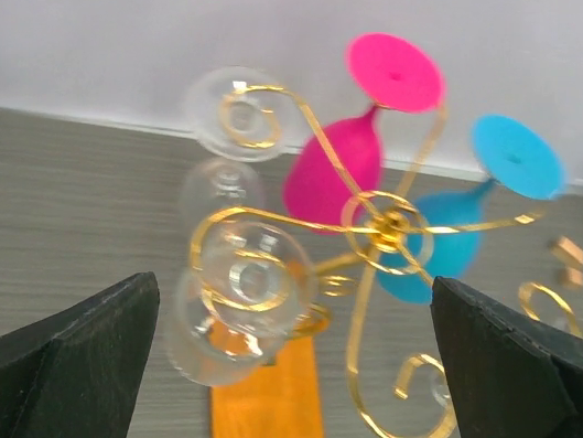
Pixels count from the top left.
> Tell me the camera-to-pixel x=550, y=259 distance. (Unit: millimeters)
About 768 millimeters.
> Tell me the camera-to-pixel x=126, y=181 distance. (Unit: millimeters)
About 616 millimeters.
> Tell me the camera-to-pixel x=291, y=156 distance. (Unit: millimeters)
About 717 millimeters.
